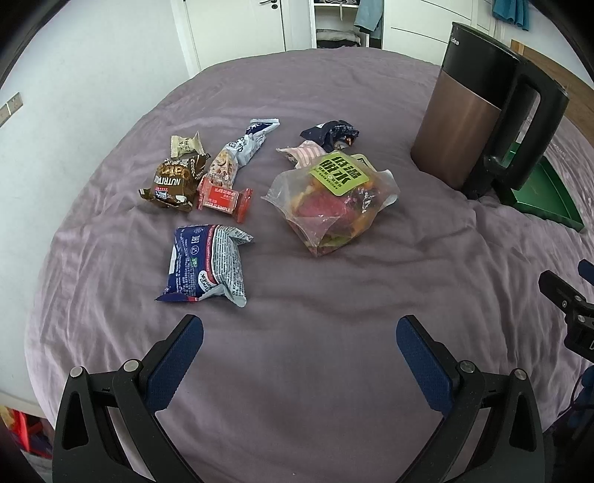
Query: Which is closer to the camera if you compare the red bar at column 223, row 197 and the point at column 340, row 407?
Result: Going with the point at column 340, row 407.
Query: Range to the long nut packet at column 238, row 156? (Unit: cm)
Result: It's 25.6 centimeters away.
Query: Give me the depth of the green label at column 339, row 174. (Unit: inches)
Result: It's roughly 6.7 inches from the lens.
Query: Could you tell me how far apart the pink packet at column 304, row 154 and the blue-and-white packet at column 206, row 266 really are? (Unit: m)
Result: Roughly 0.166 meters in a straight line.
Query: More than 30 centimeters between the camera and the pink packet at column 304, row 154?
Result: Nope.
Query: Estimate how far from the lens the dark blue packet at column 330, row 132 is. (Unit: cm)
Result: The camera is 25.5 centimeters from the dark blue packet at column 330, row 132.
